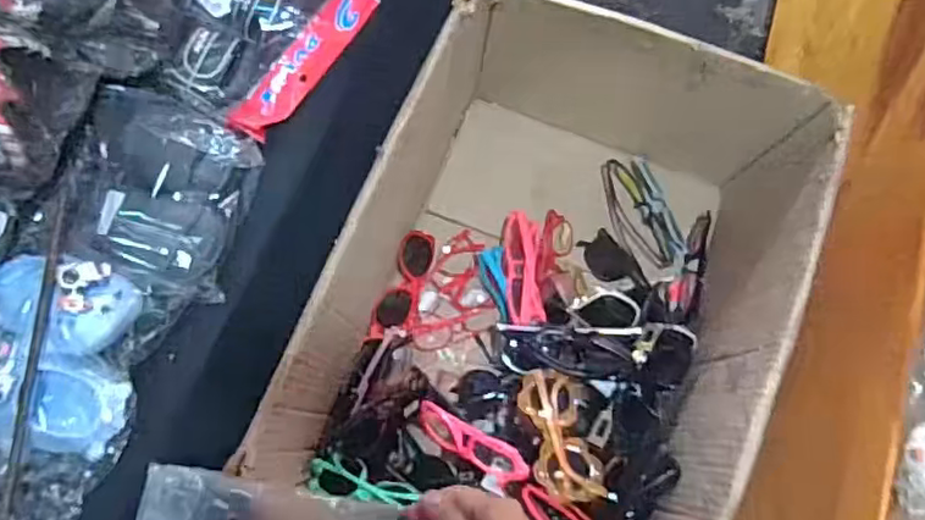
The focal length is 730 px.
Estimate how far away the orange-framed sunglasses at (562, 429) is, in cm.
69.9
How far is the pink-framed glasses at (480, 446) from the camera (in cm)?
71.7
